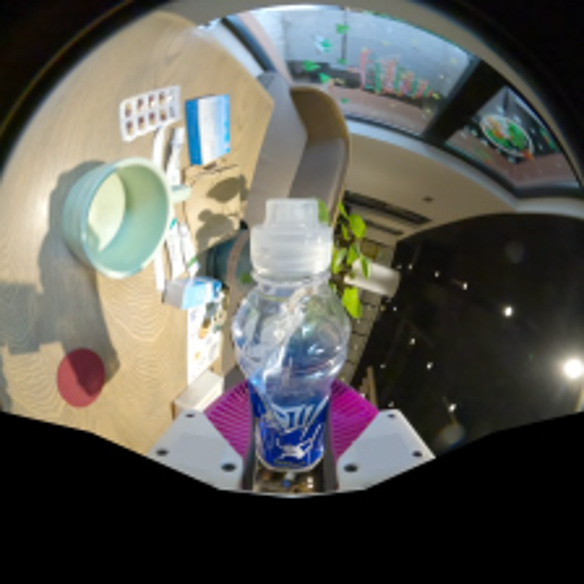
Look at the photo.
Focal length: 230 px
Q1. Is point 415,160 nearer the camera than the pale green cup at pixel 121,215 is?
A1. No.

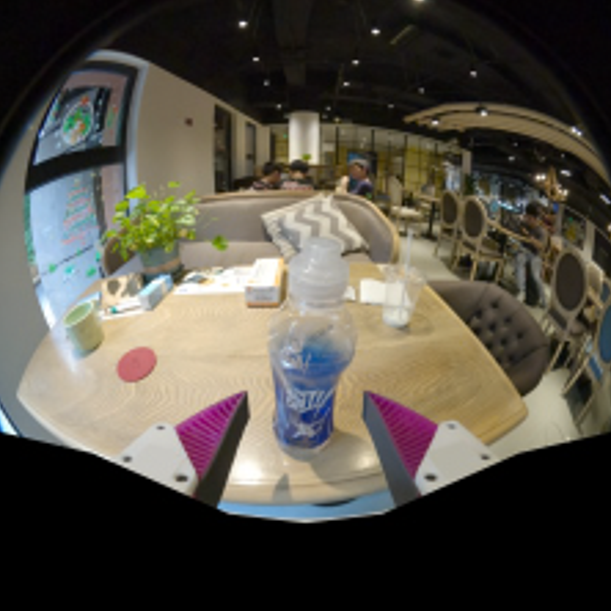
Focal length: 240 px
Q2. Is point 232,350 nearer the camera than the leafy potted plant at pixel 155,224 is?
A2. Yes.

